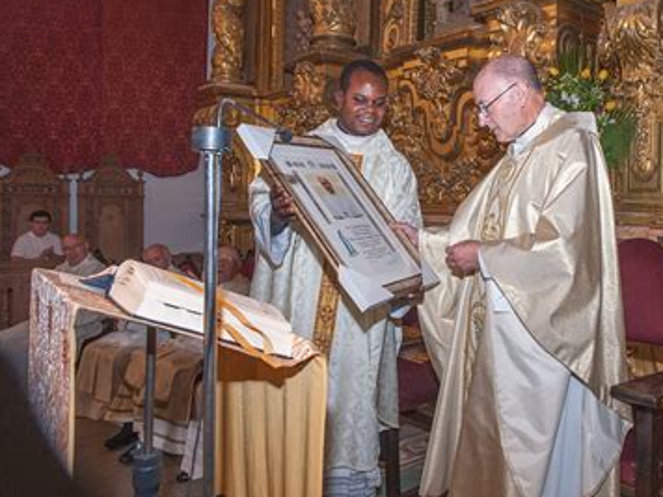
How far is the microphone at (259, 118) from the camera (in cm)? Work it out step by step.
Edges: (216, 110), (292, 130)
Physical span parallel to the image plane ≈ 16.1 cm
Apparent span = sqrt((292 - 216)^2 + (130 - 110)^2) = 79 px
Focal length ≈ 710 px
Distance from the camera = focal length * physical span / apparent span = 710 * 16.1 / 79 = 144.7 cm
